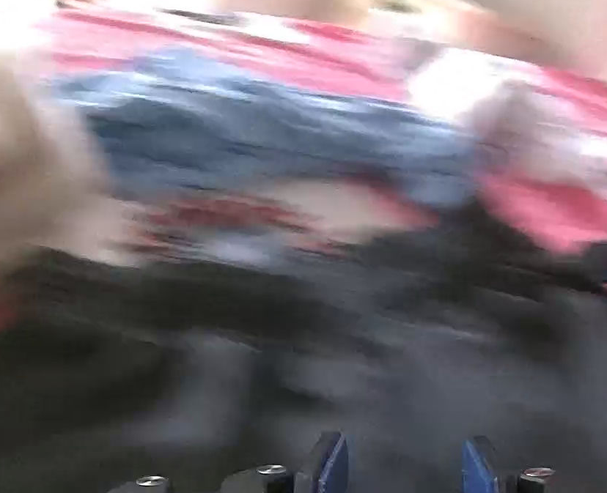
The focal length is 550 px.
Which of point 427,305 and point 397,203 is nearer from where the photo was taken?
point 427,305

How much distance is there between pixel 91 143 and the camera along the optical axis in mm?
326

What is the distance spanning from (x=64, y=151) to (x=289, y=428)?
6.13 inches

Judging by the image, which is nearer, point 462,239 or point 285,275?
point 285,275

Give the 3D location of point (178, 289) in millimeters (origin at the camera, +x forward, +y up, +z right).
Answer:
(225, -17, -52)

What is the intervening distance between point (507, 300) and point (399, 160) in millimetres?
168

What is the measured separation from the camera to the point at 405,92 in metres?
0.642

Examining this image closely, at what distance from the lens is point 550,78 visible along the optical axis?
3.487 ft

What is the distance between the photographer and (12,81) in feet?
0.665

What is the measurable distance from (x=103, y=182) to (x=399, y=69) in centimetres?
45.5

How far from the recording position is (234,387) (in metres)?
0.199

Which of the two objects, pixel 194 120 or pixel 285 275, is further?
pixel 194 120

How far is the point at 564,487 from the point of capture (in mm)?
83

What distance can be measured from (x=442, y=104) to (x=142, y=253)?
384 mm

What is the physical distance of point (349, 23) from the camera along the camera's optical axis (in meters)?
1.532

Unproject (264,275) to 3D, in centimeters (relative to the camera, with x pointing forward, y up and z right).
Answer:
(24.6, -1.3, -1.8)

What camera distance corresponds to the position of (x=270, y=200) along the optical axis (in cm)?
35.6
